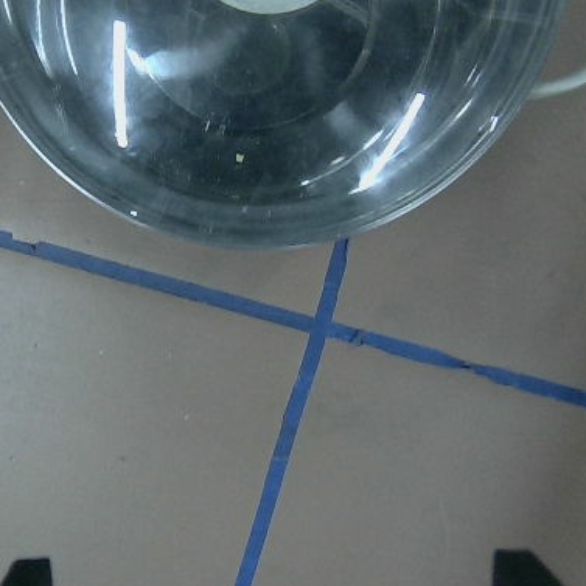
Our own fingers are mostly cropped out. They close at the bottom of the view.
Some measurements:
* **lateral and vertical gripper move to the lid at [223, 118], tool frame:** 0.8 centimeters left, 13.3 centimeters up
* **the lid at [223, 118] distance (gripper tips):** 27.0 centimeters
